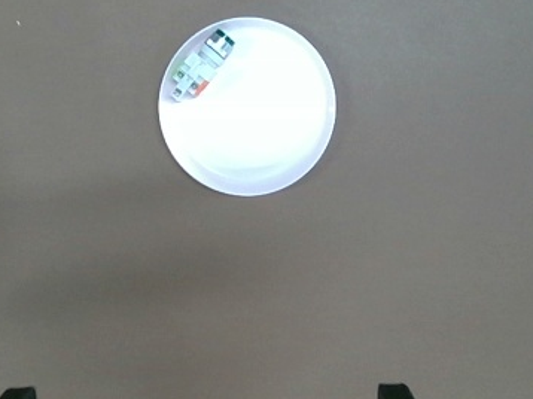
Q1. the white plate near (x=247, y=139) how wide
Answer in a sentence.
A1. The white plate near (x=247, y=139) has a width of 185 mm.

Q2. In this picture, how far from the camera is the white plate near (x=247, y=139)? Answer in a sentence.
A2. Measured from the camera, the white plate near (x=247, y=139) is 619 mm away.

